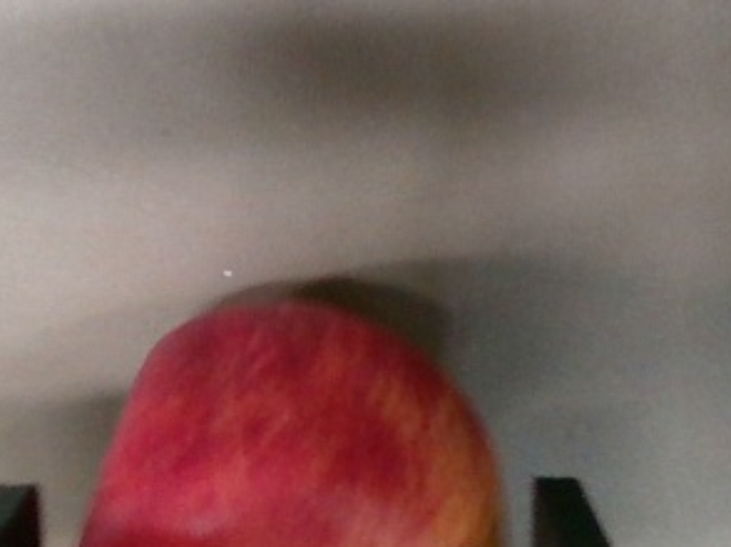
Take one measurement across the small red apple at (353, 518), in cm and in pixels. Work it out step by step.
Real span ≈ 5.9 cm
Opposite edges: (90, 518), (501, 518)
Span in pixels = 501 - 90 = 411 px
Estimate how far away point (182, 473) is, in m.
0.13
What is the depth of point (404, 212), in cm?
17.5
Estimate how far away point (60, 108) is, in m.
0.17
